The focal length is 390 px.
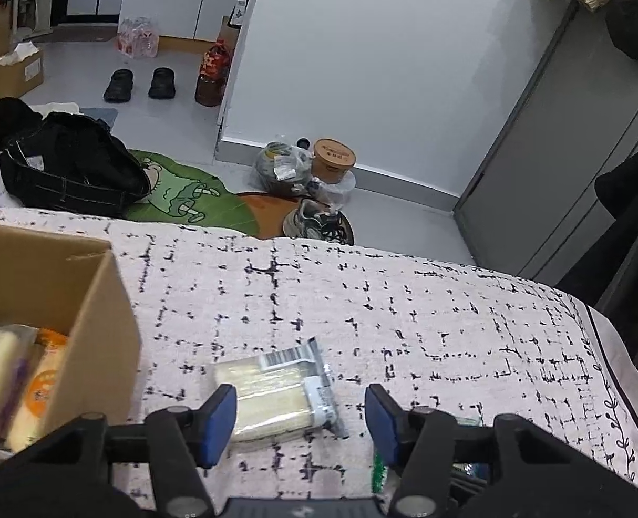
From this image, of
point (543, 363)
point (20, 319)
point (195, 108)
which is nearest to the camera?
point (20, 319)

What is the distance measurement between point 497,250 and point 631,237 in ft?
2.505

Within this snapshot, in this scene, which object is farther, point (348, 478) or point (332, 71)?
point (332, 71)

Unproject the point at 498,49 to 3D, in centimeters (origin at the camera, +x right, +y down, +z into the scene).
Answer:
(57.9, -68.9, 103.3)

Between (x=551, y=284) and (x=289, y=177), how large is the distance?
2.649ft

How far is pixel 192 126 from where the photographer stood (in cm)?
134.6

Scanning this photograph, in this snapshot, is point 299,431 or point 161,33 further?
point 161,33

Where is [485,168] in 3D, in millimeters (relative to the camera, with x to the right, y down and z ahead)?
(614, -346, 1332)

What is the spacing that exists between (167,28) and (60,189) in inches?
67.13

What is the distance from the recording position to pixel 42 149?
685mm

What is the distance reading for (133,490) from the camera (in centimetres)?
16.6

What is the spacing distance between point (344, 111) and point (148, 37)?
133.5 centimetres

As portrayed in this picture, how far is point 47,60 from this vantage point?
1.559 m

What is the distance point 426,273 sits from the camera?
13.92 inches

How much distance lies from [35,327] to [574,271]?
736 millimetres

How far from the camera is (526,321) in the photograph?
0.353m

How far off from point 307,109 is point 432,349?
1.041m

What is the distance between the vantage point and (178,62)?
178.5 cm

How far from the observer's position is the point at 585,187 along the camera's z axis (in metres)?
0.885

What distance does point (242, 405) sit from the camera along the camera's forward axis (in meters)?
0.204

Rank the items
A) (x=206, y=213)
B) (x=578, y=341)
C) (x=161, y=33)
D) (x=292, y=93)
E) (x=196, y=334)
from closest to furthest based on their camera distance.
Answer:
(x=196, y=334), (x=578, y=341), (x=206, y=213), (x=292, y=93), (x=161, y=33)

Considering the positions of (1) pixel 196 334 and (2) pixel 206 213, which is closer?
(1) pixel 196 334

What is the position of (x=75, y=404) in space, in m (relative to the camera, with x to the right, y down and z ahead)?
(-0.092, 0.053, 0.119)
